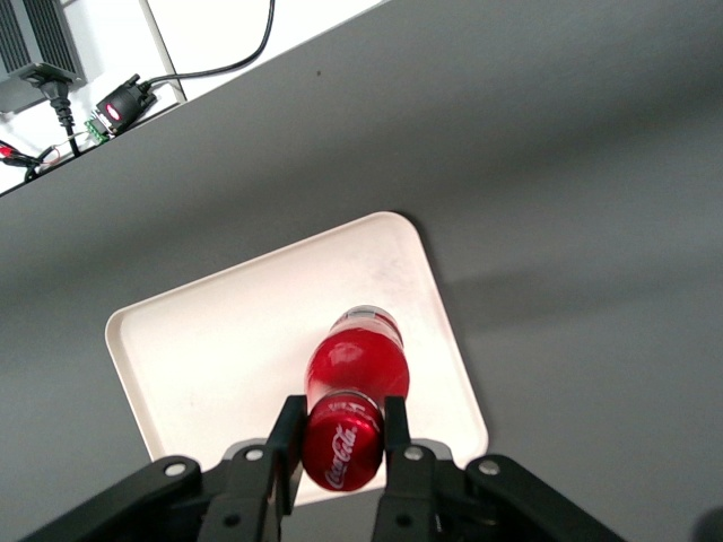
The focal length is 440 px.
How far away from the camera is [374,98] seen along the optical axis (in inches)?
16.06

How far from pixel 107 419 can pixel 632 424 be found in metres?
0.561

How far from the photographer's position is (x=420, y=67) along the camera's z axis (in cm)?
39.7

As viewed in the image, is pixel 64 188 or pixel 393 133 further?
pixel 64 188

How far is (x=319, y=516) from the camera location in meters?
0.471

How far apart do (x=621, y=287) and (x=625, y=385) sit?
92 mm

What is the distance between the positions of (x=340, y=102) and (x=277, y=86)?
0.217 ft

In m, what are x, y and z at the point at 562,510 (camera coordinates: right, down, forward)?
(0.039, 0.048, 0.086)

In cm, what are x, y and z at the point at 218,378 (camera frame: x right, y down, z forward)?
(-16.1, 11.7, 47.3)

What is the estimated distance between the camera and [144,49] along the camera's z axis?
451mm

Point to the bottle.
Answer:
[353, 390]

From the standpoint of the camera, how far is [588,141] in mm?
378

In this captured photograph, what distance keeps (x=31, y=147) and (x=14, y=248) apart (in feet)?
0.393

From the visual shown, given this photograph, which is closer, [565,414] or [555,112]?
[555,112]

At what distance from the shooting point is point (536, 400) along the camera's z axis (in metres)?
0.413

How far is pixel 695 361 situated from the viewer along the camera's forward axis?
0.383 meters

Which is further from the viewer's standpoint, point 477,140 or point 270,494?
point 477,140

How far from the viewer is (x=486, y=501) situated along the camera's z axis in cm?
9.6
